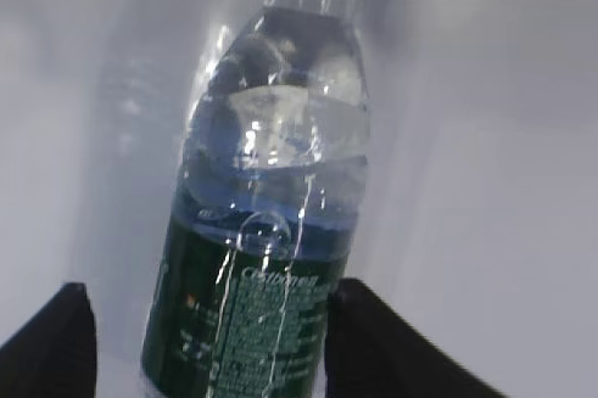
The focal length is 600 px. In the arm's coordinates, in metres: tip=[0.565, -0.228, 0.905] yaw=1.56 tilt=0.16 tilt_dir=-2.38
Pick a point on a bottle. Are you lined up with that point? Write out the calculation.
Bottle: pixel (273, 168)
Spot straight below the gripper: (223, 205)
Error right in the picture ≈ 0.014 m
Error up in the picture ≈ 0.011 m
Picture right, in the arm's axes = (cos(yaw), sin(yaw)) = (cos(1.56), sin(1.56)) = (0.011, 1.000)
Picture up, in the arm's axes = (-sin(yaw), cos(yaw)) = (-1.000, 0.011)
Move = error right × picture right + error up × picture up = 0.014 × (0.011, 1.000) + 0.011 × (-1.000, 0.011) = (-0.011, 0.014) m
Goal = tip + move = (0.565, -0.228) + (-0.011, 0.014) = (0.554, -0.214) m
Distance to move = √((-0.011)² + 0.014²) = 0.018 m
Lined up (within 0.02 m)? 0.018 < 0.02, so yes
